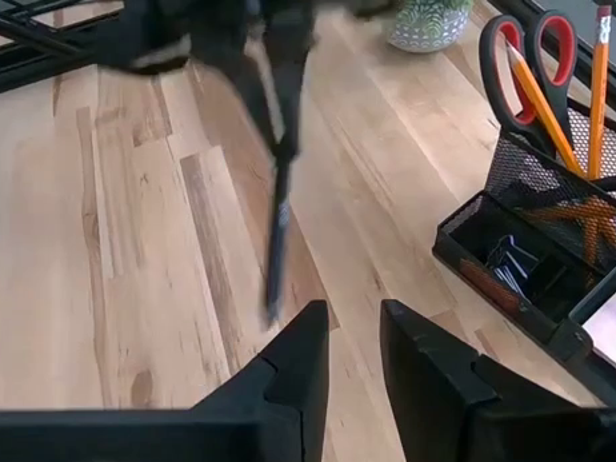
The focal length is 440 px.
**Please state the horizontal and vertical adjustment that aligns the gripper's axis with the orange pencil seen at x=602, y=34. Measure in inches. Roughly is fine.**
right by 6 inches, up by 3 inches

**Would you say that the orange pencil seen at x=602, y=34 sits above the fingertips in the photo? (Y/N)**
Y

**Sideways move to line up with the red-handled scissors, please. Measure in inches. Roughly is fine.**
right by 5 inches

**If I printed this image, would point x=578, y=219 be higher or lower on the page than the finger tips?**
higher

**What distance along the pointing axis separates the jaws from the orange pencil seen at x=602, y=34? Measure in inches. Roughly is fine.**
7 inches

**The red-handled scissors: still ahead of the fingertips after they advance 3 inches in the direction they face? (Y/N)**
Y

